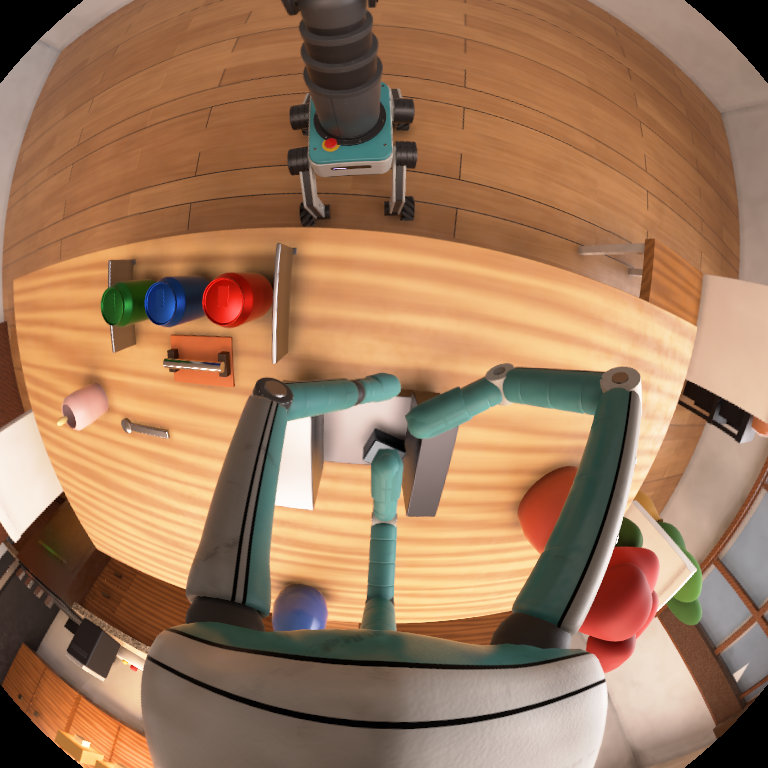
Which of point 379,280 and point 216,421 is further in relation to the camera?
point 216,421

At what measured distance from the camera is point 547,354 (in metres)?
0.424

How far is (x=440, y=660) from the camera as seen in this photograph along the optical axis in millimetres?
20

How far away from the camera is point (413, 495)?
343mm

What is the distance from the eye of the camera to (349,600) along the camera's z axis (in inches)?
25.08

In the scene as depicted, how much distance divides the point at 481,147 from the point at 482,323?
42.10 inches

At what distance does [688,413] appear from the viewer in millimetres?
1436

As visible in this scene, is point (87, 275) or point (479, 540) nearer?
point (87, 275)

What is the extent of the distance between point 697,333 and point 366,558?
1.463 metres

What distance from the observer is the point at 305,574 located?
589 mm

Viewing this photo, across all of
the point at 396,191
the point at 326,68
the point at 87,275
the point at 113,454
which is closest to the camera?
the point at 326,68

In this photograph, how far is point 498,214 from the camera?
1014mm

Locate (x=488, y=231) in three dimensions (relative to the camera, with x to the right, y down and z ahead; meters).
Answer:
(0.428, -0.625, 1.041)

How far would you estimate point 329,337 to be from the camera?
1.323 ft

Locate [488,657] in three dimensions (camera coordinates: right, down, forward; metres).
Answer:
(0.013, 0.033, 0.023)

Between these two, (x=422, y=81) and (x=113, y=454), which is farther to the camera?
(x=422, y=81)

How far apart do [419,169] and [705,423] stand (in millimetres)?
3104

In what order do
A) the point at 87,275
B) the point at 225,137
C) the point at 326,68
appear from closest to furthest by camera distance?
1. the point at 326,68
2. the point at 87,275
3. the point at 225,137

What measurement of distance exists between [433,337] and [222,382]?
329 mm

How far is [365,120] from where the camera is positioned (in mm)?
502

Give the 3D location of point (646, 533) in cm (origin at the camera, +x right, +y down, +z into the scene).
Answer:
(120.9, 68.8, 84.0)

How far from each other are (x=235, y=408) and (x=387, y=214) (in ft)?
2.903

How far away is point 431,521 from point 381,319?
0.397m
